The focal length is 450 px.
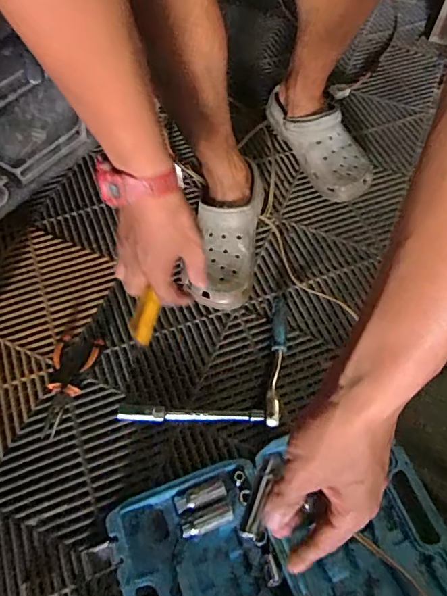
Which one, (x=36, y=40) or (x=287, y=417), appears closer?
(x=36, y=40)

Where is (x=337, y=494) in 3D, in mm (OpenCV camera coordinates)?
(77, 133, 305)

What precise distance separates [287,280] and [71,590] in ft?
1.712

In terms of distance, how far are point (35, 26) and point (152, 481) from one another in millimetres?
524

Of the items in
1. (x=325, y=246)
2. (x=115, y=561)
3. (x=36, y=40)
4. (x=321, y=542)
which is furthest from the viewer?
(x=325, y=246)

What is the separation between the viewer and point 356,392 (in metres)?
0.271

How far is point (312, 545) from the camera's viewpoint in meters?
0.336

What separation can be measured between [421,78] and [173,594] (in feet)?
3.571

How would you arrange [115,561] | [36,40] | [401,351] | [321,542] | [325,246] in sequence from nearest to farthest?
[401,351]
[36,40]
[321,542]
[115,561]
[325,246]

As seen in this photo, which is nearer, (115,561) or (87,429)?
(115,561)

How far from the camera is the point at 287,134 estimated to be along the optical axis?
0.881m

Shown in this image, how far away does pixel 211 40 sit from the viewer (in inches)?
19.92

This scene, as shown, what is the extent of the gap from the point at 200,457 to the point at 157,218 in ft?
1.134

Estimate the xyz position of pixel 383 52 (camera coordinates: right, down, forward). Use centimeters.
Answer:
(37.0, -56.6, 104.3)

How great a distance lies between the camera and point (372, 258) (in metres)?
0.780

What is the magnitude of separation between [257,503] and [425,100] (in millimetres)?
920

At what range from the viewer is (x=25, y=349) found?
27.06 inches

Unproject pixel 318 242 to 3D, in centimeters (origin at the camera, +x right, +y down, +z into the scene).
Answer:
(16.6, -9.8, 79.2)

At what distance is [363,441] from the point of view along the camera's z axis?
279mm

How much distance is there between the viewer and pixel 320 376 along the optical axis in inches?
26.52

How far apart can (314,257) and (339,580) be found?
18.63 inches

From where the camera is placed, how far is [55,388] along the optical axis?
0.643 m

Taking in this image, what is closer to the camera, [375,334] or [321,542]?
[375,334]
